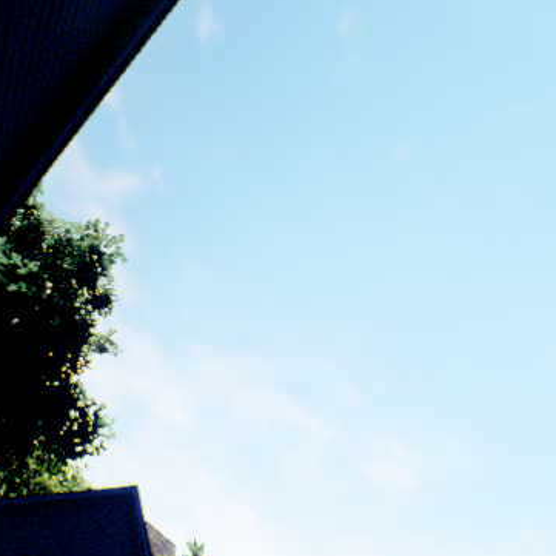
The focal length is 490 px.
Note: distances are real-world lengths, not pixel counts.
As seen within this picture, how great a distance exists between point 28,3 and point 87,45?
1.84 meters

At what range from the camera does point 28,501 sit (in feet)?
78.6

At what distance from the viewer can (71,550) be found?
81.2ft

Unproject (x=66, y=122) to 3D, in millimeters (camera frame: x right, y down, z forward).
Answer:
(-2983, -2204, 6350)

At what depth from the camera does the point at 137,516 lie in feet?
87.7

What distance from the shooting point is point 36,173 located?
6700 millimetres

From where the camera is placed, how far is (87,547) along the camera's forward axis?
992 inches

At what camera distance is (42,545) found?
24.1 meters

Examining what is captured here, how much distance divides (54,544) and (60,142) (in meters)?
24.5

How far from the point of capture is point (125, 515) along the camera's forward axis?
1053 inches

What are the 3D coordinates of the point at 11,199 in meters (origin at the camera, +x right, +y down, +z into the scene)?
(-3.93, -1.16, 6.62)

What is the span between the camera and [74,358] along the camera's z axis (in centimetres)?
4507

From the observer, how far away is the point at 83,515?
25.6 m

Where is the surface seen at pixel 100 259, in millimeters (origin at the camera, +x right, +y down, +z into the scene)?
(-16539, -1861, 43537)
